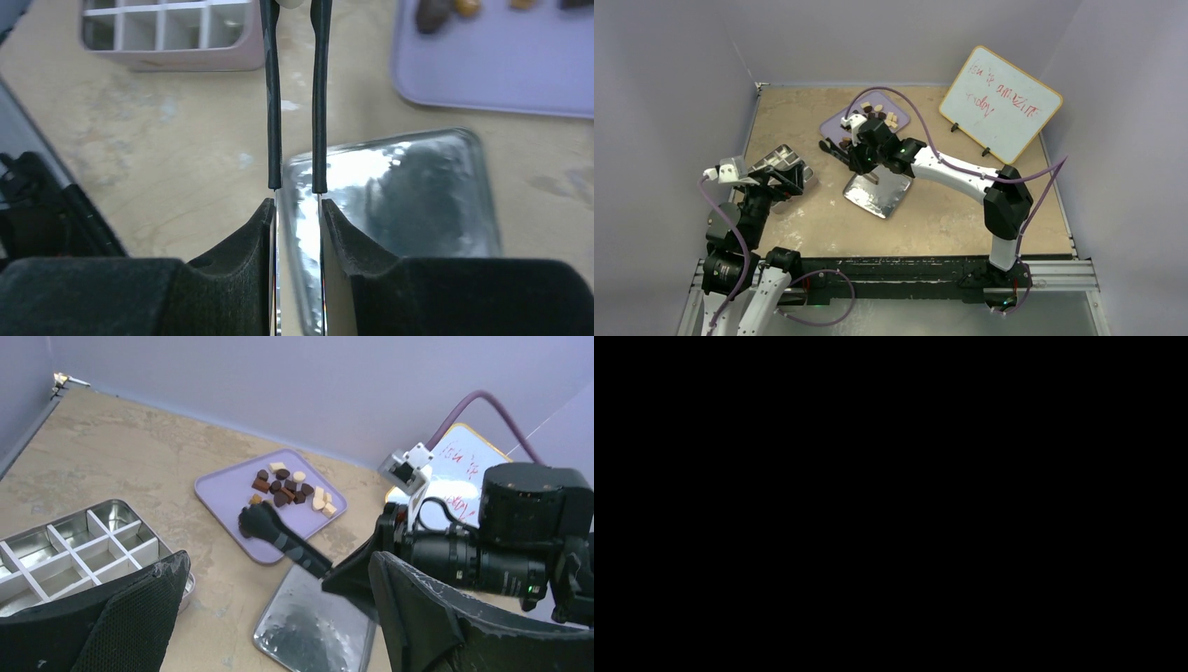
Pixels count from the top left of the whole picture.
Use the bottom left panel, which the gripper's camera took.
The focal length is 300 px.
Query: What lateral offset separates the tin seen at (77, 547) from the gripper's fingertips? (Unit: m) A rough figure will do. Just the number. Positive means left.
Result: +0.27
Query: Forward gap along the approach axis between gripper tips and the tin seen at (77, 547)? (Unit: m) A rough figure will do. Just the number.
Result: 0.13
